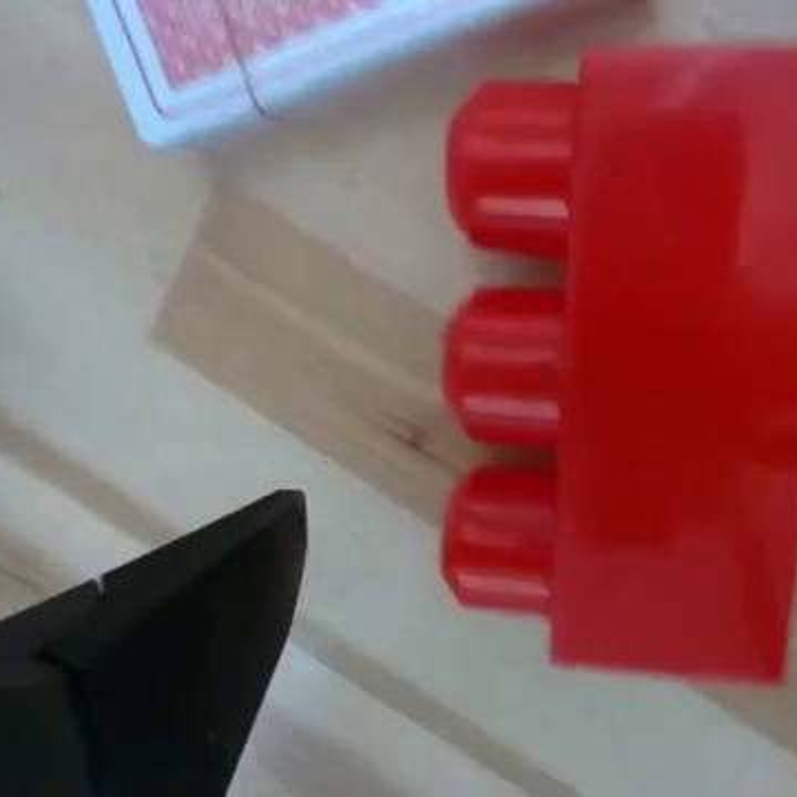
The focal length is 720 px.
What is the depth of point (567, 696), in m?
0.155
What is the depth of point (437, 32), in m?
0.110
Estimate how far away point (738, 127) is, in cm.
9.5
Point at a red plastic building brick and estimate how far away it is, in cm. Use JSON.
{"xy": [660, 169], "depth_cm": 9.8}
